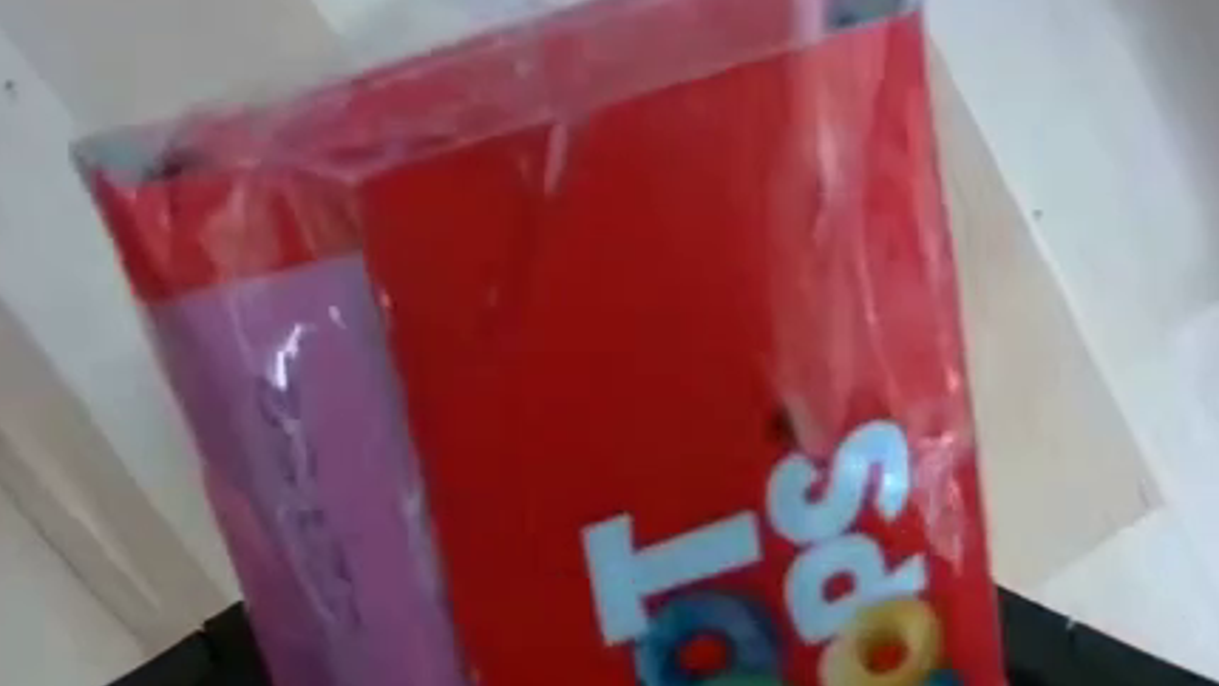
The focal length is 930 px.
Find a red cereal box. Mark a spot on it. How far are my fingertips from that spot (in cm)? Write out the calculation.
Where the fingertips would meet: pixel (628, 561), depth ~ 10.9 cm
Red cereal box: pixel (540, 276), depth ~ 5.4 cm
Ahead = object depth - fingertip depth = 5.4 - 10.9 = -5.5 cm
Right of the fingertips ~ -1.0 cm
Down from the fingertips ~ -2.6 cm
Total distance = sqrt(ahead**2 + right**2 + down**2) = sqrt((-5.5)**2 + (-1.0)**2 + (-2.6)**2) = 6.2 cm
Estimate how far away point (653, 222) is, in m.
0.053
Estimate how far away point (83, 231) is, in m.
0.157
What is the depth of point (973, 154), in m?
0.167
